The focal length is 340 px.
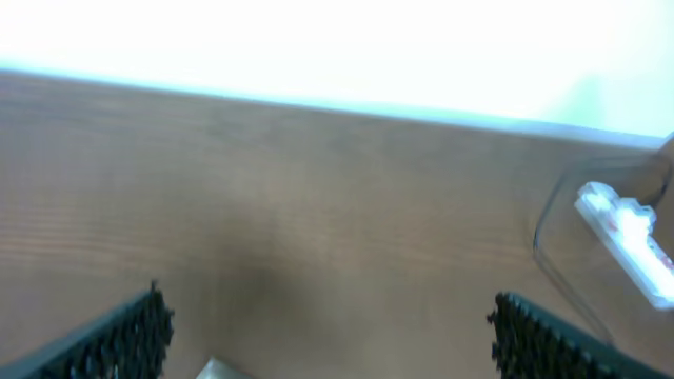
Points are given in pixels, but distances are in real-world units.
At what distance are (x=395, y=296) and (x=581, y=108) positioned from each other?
68.6 centimetres

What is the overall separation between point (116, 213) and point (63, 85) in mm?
264

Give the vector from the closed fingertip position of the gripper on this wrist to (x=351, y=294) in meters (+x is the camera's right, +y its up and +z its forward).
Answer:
(0.014, -0.087, 0.301)

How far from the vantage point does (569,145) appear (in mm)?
753

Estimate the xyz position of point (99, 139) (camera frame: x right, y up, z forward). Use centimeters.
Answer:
(-32.2, 6.7, 45.4)

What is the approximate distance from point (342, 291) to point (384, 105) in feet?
1.334

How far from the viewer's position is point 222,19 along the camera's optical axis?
51.5 cm

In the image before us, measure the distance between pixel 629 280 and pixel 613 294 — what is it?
2.12 inches

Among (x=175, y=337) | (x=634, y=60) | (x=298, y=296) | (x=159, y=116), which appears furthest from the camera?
(x=634, y=60)

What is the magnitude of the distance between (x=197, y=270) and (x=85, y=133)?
26.1 centimetres

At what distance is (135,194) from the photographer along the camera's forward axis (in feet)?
1.355

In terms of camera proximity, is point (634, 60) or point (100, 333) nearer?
point (100, 333)

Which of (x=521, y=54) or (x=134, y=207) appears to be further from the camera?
(x=521, y=54)

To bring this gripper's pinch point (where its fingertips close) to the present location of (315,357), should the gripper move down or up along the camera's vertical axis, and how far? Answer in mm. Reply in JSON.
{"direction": "down", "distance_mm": 134}

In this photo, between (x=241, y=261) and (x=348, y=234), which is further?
(x=348, y=234)

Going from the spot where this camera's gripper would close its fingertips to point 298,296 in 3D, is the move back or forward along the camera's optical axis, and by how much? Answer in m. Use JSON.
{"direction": "forward", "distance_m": 0.284}

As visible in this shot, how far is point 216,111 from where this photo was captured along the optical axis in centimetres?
54.6

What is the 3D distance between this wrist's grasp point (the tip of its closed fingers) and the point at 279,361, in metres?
0.278

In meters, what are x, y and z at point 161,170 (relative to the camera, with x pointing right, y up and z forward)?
(-0.234, 0.026, 0.446)

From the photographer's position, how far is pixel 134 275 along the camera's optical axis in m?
0.351

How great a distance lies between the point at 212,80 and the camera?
585mm

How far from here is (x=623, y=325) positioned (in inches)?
18.06

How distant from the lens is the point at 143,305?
0.272 ft

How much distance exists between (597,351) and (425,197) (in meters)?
0.475

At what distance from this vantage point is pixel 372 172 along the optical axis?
0.540 m

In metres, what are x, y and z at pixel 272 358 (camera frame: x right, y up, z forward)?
(-0.066, -0.165, 0.332)

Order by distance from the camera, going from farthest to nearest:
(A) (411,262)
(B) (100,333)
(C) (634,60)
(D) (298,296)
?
(C) (634,60)
(A) (411,262)
(D) (298,296)
(B) (100,333)
